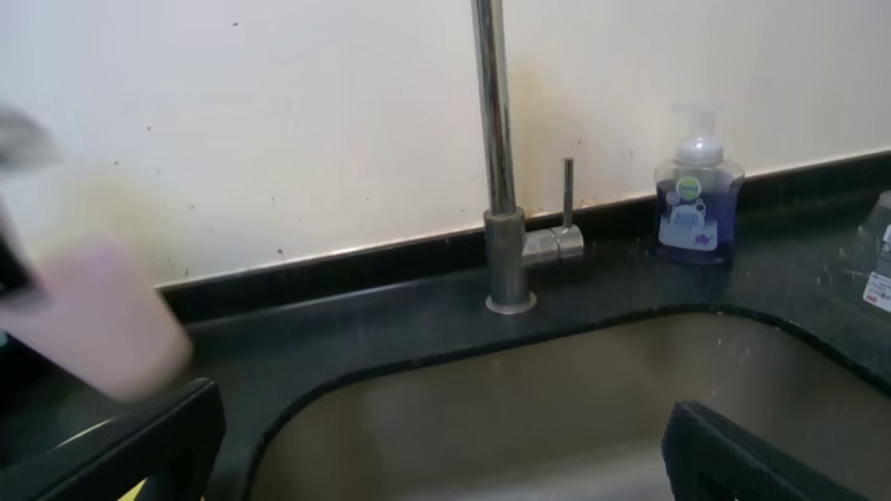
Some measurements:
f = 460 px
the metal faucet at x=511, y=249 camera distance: 41.5cm.
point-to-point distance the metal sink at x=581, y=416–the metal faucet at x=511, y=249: 17.2cm.
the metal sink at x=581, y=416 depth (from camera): 42.9cm.
